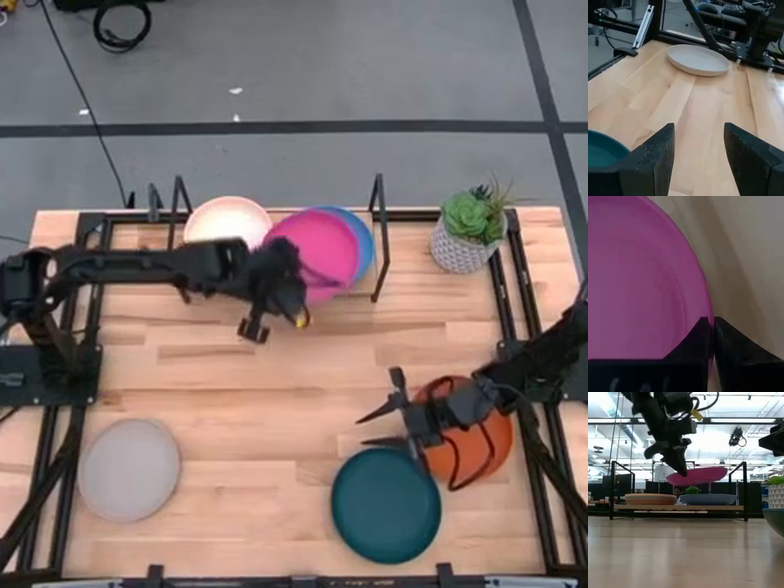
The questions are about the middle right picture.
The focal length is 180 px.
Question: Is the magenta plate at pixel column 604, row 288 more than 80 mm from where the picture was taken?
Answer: yes

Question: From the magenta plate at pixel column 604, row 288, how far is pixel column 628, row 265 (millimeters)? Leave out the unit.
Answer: 32

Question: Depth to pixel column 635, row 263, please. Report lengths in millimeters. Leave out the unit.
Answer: 149

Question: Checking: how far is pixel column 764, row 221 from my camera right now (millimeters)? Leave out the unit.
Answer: 202

